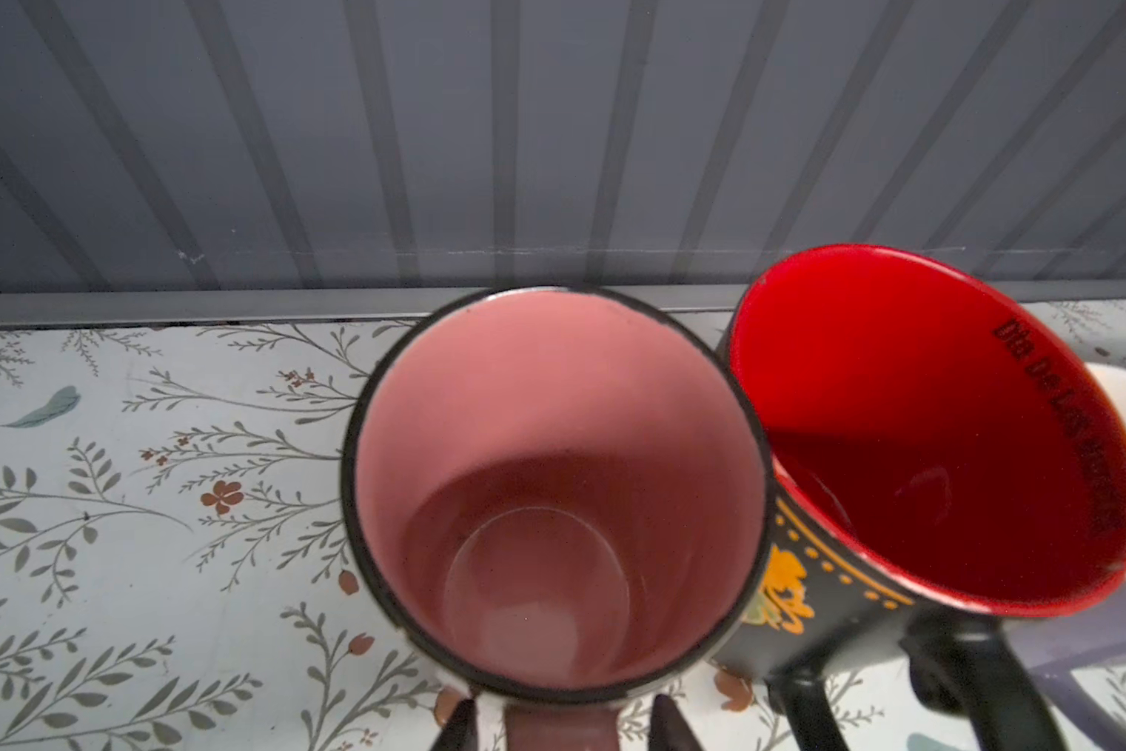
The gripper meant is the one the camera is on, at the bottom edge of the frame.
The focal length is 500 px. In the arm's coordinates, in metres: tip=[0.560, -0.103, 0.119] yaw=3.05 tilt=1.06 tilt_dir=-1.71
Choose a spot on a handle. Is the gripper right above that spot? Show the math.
Handle: at (563, 743)
Where the gripper would land: (557, 729)
Error right in the picture ≈ 0.000 m
Error up in the picture ≈ -0.003 m
Picture right, in the arm's axes = (cos(yaw), sin(yaw)) = (cos(3.05), sin(3.05)) = (-0.996, 0.091)
Picture up, in the arm's axes = (-sin(yaw), cos(yaw)) = (-0.091, -0.996)
Move = error right × picture right + error up × picture up = 0.000 × (-0.996, 0.091) + (-0.003) × (-0.091, -0.996) = (0.000, 0.003) m
New position = tip + move = (0.560, -0.103) + (0.000, 0.003) = (0.560, -0.100) m
Length of the move = √(0.000² + 0.003²) = 0.003 m
Lined up (within 0.02 m)? 0.003 < 0.02, so yes
